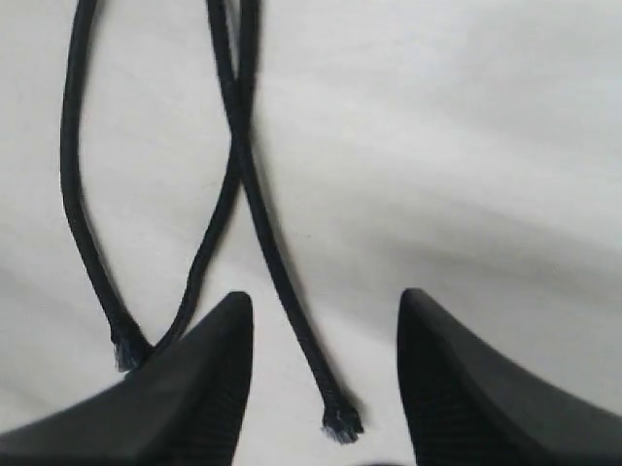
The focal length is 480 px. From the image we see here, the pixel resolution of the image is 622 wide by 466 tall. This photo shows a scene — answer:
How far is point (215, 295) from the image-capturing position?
221 millimetres

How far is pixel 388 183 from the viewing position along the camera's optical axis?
0.565 feet

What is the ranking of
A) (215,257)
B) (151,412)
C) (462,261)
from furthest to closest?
(215,257), (462,261), (151,412)

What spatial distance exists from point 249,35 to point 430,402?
0.443ft

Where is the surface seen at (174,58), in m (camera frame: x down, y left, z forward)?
(-0.061, 0.053, 0.190)

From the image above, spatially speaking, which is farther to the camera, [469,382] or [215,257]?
[215,257]

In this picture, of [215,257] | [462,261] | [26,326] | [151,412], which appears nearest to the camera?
[151,412]

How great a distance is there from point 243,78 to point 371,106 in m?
0.049

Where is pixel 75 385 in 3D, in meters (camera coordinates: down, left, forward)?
(0.101, 0.137, 0.283)

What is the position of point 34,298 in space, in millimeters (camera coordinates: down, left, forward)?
(48, 156, 274)

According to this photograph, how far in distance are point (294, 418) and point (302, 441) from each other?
12 mm

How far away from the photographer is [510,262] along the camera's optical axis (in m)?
0.164

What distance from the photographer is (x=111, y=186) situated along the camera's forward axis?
0.225 m

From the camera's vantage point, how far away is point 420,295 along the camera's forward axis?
4.49 inches

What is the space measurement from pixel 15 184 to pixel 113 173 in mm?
68

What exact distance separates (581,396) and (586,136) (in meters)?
0.092

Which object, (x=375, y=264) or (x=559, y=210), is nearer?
(x=559, y=210)

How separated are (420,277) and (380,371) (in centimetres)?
4.7

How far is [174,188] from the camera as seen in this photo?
0.691 ft

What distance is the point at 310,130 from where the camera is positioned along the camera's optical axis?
0.582 feet

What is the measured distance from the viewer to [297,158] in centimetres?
18.3

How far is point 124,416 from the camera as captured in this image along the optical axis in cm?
6.2

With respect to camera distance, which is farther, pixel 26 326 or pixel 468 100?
pixel 26 326
